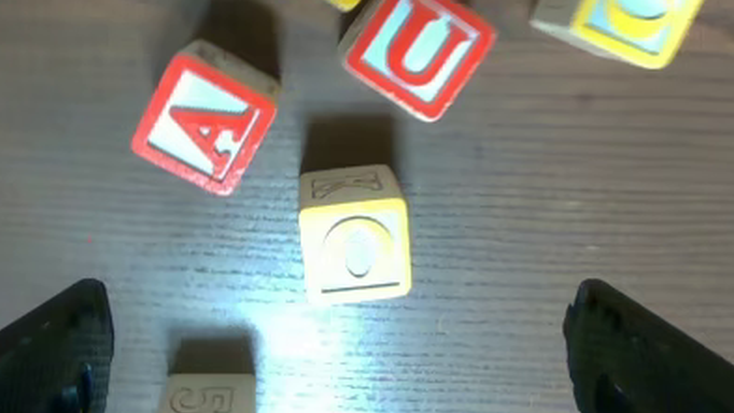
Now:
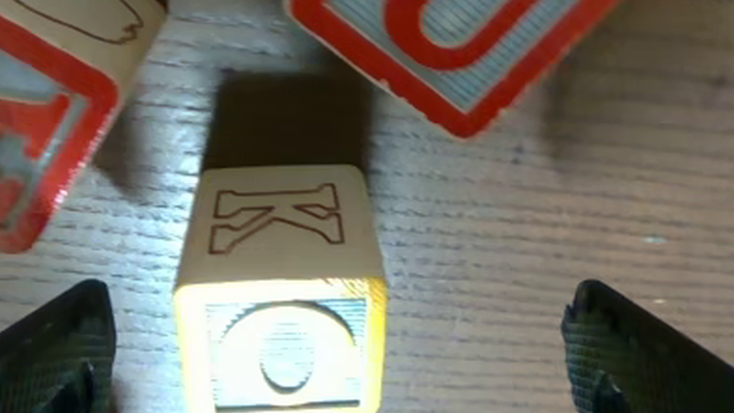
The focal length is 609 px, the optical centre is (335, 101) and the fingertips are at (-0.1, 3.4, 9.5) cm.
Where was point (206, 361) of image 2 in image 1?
[316, 258]
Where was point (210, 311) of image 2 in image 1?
[317, 224]
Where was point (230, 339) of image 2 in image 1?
[328, 242]
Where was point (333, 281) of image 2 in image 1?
[377, 203]
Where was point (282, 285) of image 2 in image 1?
[352, 207]
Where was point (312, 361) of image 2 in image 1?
[371, 256]
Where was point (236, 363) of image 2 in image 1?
[331, 258]
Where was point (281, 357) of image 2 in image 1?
[354, 254]
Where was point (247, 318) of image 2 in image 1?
[336, 228]
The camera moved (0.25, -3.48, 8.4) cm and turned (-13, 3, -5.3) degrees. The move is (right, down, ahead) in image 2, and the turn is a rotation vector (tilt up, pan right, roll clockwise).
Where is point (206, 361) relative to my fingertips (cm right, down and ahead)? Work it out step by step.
In image 1: (316, 258)
Lens distortion: small
Corrected for the turn = (316, 258) rotated by (13, -3, 5.3) degrees = (277, 113)
Shift in y = 113 - 361 = -248 px
Pixels from centre = 113 - 101 = 12 px
Depth = (focal length * move down - pixels from centre * move ahead) / shift = (609 * (-3.48) - 12 * 8.4) / (-248) = (-2119.32 - 100.8) / (-248) = -2220.12 / (-248) = 9.0 cm
Right of the camera = (x - centre x) * depth / focal length = (206 - 335) * 9.0 / 609 = -1.9 cm
Down from the camera = (y - centre y) * depth / focal length = (361 - 101) * 9.0 / 609 = 3.8 cm
From the fingertips = (right, down, depth) - fingertips = (-1.9, 3.8, 9.0) - (-0.1, 3.4, 9.5) = (-1.8, 0.4, -0.5) cm
Between the fingers? yes
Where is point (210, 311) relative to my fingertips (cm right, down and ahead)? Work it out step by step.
In image 1: (317, 224)
Lens distortion: small
Corrected for the turn = (317, 224) rotated by (13, -3, 5.3) degrees = (281, 81)
Shift in y = 81 - 311 = -230 px
Pixels from centre = 81 - 101 = -20 px
Depth = (focal length * move down - pixels from centre * move ahead) / shift = (609 * (-3.48) - (-20) * 8.4) / (-230) = (-2119.32 - (-168)) / (-230) = -1951.32 / (-230) = 8.5 cm
Right of the camera = (x - centre x) * depth / focal length = (210 - 335) * 8.5 / 609 = -1.7 cm
Down from the camera = (y - centre y) * depth / focal length = (311 - 101) * 8.5 / 609 = 2.9 cm
From the fingertips = (right, down, depth) - fingertips = (-1.7, 2.9, 8.5) - (-0.1, 3.4, 9.5) = (-1.6, -0.5, -1.0) cm
Between the fingers? yes
